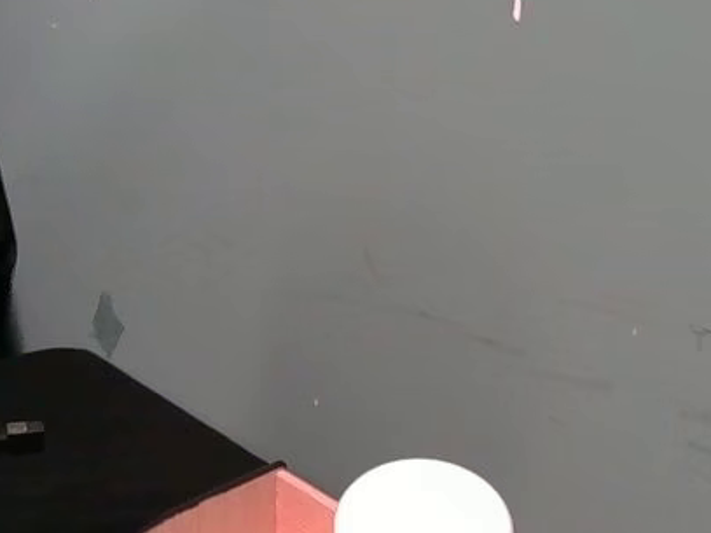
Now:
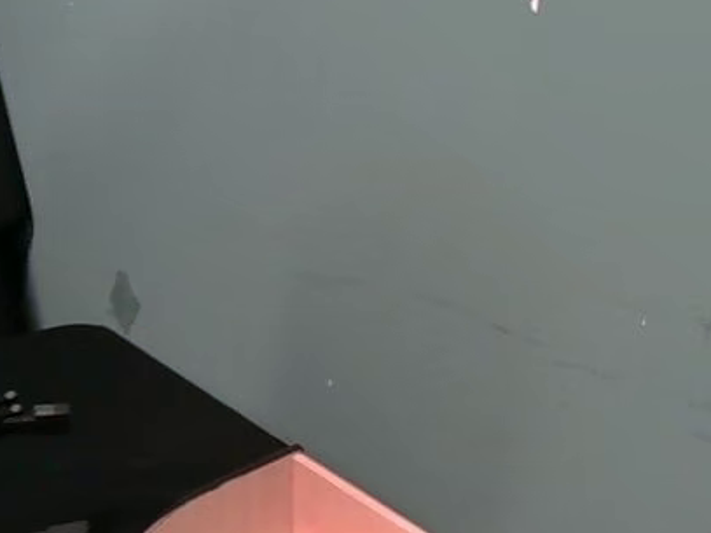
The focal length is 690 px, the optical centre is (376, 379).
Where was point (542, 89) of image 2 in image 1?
[526, 98]
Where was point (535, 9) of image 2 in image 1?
[517, 18]
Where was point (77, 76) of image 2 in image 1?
[60, 96]
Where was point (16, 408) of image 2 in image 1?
out of view
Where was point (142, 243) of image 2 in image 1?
[124, 264]
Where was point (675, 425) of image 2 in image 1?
[668, 437]
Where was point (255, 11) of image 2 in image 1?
[237, 27]
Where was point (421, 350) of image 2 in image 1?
[408, 365]
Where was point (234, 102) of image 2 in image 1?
[217, 118]
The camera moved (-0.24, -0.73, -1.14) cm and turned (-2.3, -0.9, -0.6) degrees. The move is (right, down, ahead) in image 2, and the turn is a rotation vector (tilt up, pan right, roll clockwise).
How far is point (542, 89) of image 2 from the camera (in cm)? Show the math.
Match in image 1: (526, 98)
Lens distortion: small
Corrected for the turn = (526, 98) rotated by (2.3, 0.9, 0.6) degrees = (543, 66)
Disparity in y = 66 - 89 = -23 px
Pixels from centre = 66 - 379 = -313 px
Depth = (focal length * move down - pixels from centre * move ahead) / disparity = (690 * (-0.73) - (-313) * (-1.14)) / (-23) = (-503.7 - 356.82) / (-23) = -860.52 / (-23) = 37.4 cm
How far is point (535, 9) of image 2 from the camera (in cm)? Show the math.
Match in image 1: (517, 18)
Lens distortion: small
Corrected for the turn = (517, 18) rotated by (2.3, 0.9, 0.6) degrees = (536, -18)
Disparity in y = -18 - 9 = -27 px
Pixels from centre = -18 - 379 = -397 px
Depth = (focal length * move down - pixels from centre * move ahead) / disparity = (690 * (-0.73) - (-397) * (-1.14)) / (-27) = (-503.7 - 452.58) / (-27) = -956.28 / (-27) = 35.4 cm
